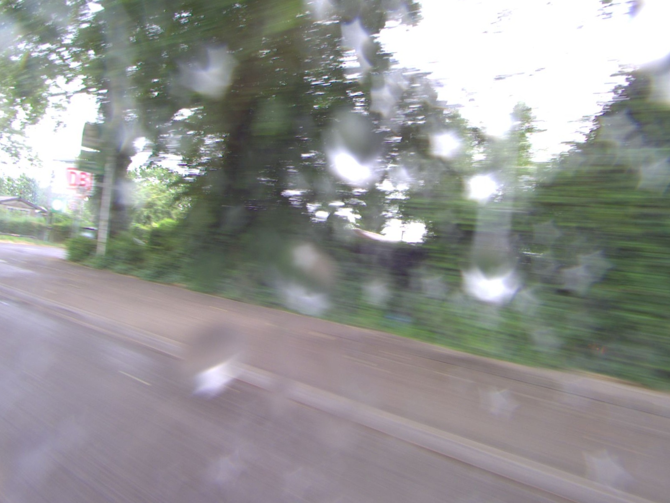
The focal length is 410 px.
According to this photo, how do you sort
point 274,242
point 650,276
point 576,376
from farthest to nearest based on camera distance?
1. point 274,242
2. point 576,376
3. point 650,276

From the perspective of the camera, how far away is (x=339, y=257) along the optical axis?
11.1m

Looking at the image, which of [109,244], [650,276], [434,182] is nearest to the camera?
[650,276]

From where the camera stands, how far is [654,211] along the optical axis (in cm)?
603

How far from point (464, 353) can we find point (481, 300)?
978 millimetres

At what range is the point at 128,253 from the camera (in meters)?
14.7

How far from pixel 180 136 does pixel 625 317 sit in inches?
347

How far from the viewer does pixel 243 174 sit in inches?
428

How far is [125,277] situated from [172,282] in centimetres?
203

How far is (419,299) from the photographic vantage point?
8.96 metres

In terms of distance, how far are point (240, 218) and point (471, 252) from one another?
689cm

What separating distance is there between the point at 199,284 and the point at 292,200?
12.6 ft

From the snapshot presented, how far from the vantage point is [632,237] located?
6366mm

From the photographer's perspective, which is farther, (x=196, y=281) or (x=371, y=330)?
(x=196, y=281)

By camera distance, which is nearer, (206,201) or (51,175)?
(206,201)

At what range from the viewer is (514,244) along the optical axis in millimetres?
9574

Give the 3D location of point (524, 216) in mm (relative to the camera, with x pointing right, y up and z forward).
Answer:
(3555, 632, 7631)

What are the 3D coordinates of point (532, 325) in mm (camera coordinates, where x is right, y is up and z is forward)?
(3432, -1230, 7023)

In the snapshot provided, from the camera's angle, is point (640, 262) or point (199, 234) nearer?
point (640, 262)

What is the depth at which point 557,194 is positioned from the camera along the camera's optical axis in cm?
707

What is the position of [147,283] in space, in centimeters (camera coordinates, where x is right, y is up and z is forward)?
(-576, -94, 1297)

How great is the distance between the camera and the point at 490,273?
24.6 ft

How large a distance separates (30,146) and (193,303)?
3963 centimetres
